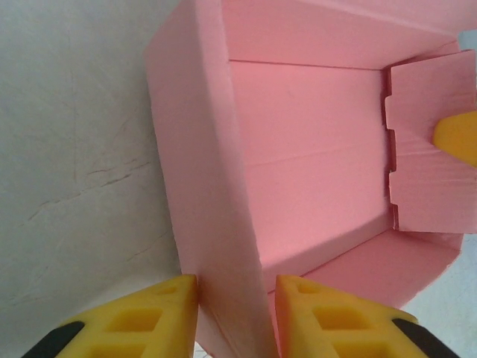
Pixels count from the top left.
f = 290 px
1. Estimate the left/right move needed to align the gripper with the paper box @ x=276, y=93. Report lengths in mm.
18 millimetres right, more or less.
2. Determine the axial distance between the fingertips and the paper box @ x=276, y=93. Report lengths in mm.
About 66 millimetres, forward only.
